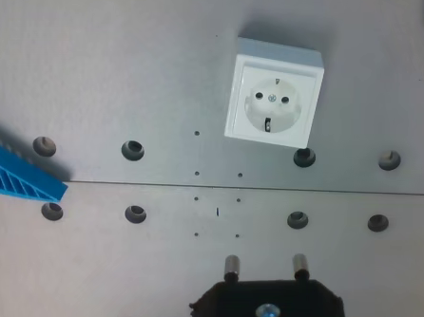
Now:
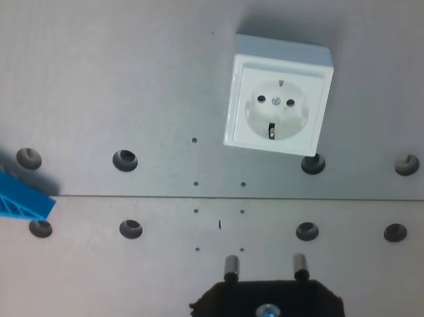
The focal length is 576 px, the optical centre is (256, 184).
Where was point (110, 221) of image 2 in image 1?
[117, 206]
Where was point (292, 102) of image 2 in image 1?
[286, 100]
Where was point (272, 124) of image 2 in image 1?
[268, 119]
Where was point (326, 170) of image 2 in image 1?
[316, 163]
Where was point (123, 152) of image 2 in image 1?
[130, 142]
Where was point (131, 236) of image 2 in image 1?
[136, 221]
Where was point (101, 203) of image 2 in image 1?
[109, 189]
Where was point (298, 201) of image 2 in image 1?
[290, 192]
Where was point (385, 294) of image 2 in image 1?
[368, 281]
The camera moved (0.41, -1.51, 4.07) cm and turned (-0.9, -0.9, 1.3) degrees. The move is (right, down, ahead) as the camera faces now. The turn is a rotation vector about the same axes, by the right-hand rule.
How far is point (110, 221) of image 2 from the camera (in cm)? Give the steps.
In image 1: (117, 206)
Lens distortion: small
Without the rotation = (117, 206) rotated by (0.9, 0.9, -1.3) degrees = (127, 200)
Shift in y = 200 - 221 = -21 px
Pixels from centre = 200 - 184 = 16 px
Depth = (focal length * move down - pixels from centre * move ahead) / shift = (576 * (-1.51) - 16 * 4.07) / (-21) = (-869.76 - 65.12) / (-21) = -934.88 / (-21) = 44.5 cm
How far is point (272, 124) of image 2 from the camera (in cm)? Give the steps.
In image 1: (268, 119)
Lens distortion: small
Without the rotation = (268, 119) rotated by (0.9, 0.9, -1.3) degrees = (276, 109)
Shift in y = 109 - 124 = -15 px
Pixels from centre = 109 - 184 = -75 px
Depth = (focal length * move down - pixels from centre * move ahead) / shift = (576 * (-1.51) - (-75) * 4.07) / (-15) = (-869.76 - (-305.25)) / (-15) = -564.51 / (-15) = 37.6 cm
